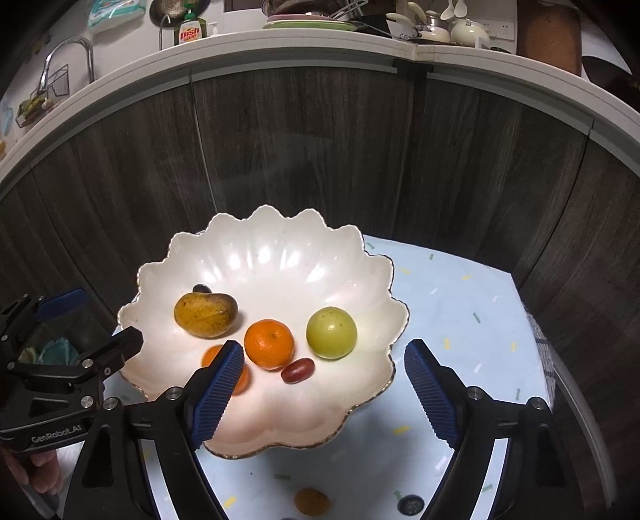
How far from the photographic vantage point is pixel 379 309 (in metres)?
0.229

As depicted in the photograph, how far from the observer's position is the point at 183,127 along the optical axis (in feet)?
1.029

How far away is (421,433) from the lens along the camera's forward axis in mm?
180

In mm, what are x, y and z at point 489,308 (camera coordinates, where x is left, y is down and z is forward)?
(-221, 42, 272)

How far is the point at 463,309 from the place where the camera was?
27.5 centimetres

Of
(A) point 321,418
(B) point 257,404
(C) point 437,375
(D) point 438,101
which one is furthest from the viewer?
(D) point 438,101

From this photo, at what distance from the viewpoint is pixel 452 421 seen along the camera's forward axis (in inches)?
2.46

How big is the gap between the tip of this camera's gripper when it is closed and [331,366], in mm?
107

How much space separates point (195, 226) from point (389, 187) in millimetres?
460

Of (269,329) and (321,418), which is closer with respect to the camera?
(321,418)

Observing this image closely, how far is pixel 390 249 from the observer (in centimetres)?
35.5

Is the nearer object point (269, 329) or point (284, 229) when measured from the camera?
point (269, 329)

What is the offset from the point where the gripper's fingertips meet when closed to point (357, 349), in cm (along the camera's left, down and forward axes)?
(-3.2, 3.2, 9.6)

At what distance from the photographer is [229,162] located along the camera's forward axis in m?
0.397

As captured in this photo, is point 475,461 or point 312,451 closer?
point 475,461

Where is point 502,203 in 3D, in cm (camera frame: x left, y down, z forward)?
(-29.8, -12.1, 31.6)

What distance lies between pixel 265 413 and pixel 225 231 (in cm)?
22.5

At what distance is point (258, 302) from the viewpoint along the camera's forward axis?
284mm

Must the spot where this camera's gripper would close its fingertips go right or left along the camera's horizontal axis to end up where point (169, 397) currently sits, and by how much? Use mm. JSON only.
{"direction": "left", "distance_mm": 56}

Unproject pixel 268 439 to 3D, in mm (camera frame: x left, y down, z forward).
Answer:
(37, 113, 140)

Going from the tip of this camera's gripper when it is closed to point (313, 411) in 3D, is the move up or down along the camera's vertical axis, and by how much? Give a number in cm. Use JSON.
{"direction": "down", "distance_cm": 7.5}

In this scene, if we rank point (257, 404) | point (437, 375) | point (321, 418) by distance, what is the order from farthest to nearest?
point (257, 404), point (321, 418), point (437, 375)

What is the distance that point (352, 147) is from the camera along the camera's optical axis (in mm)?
463

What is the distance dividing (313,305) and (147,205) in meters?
0.383

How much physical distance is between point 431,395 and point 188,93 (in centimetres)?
47.8

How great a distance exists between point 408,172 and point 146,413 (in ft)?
2.033

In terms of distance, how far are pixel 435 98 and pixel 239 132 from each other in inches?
15.15
